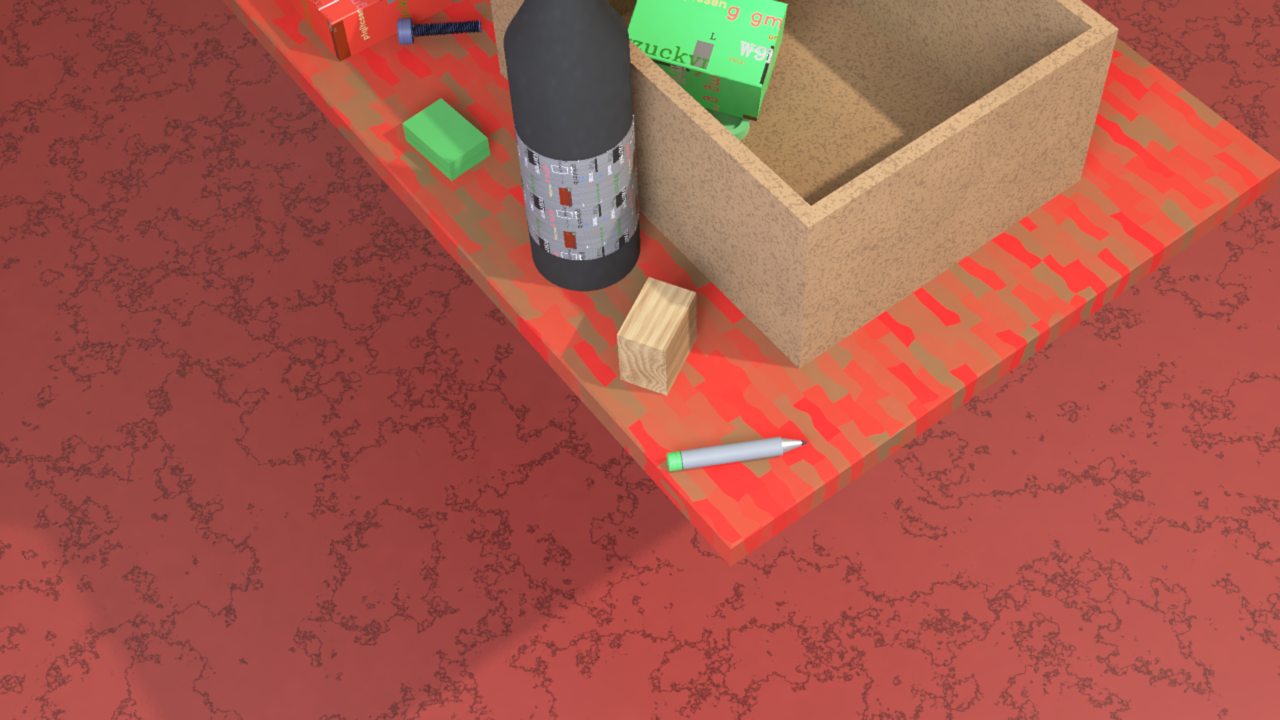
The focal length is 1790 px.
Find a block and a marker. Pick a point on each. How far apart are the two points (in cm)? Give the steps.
Block: pixel (657, 336), depth ≈ 131.4 cm
Marker: pixel (731, 453), depth ≈ 130.8 cm
Difference in the image plane ≈ 10.1 cm
Depth difference = 131.4 - 130.8 = 0.6 cm
Straight-line distance = sqrt(difference in the image plane^2 + depth difference^2) = sqrt(10.1^2 + 0.6^2) = 10.1 cm
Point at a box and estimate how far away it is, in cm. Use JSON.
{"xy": [713, 48], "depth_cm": 144.6}
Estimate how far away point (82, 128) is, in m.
2.400
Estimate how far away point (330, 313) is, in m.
2.207
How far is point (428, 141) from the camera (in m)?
1.483
